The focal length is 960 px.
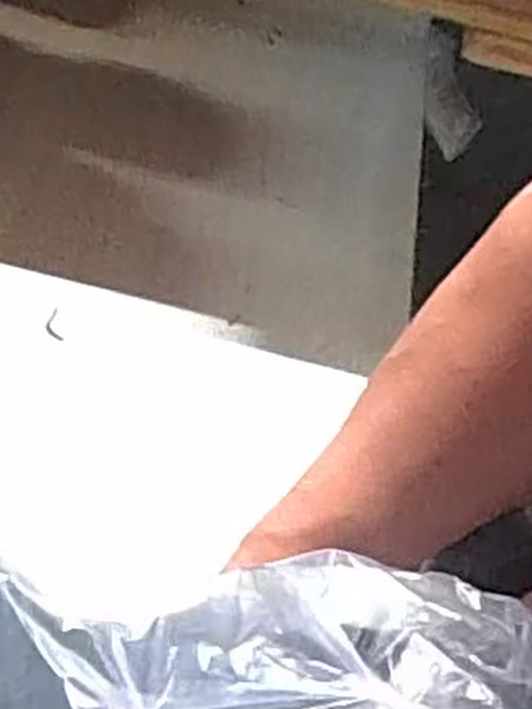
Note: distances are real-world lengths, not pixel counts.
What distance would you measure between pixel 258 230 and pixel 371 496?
35.5 centimetres

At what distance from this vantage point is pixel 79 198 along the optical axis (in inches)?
26.32

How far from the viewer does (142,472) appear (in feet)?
1.945

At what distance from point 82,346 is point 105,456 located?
2.82 inches

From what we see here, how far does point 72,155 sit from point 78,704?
0.545m

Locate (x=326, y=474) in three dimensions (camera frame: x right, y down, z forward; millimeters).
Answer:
(22, 46, 373)

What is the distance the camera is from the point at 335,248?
0.689m

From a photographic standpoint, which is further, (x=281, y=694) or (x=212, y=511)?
(x=212, y=511)

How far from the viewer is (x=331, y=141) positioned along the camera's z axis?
0.762 meters

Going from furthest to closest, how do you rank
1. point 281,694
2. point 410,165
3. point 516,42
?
point 410,165, point 516,42, point 281,694

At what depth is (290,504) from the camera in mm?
374

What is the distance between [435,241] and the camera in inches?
36.47

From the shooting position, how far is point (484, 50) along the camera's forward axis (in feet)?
1.880

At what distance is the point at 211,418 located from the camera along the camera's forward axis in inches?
23.98

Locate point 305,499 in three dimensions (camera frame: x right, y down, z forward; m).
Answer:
(0.014, 0.055, 0.372)

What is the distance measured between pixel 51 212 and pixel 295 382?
207 millimetres

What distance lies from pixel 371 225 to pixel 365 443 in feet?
1.186

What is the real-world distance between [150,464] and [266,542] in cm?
23.7

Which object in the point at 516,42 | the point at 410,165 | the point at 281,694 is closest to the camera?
the point at 281,694

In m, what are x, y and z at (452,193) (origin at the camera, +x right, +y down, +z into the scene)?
(0.168, -0.149, 0.908)

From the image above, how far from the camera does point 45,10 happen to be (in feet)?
2.580

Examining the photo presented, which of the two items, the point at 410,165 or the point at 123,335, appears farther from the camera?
the point at 410,165
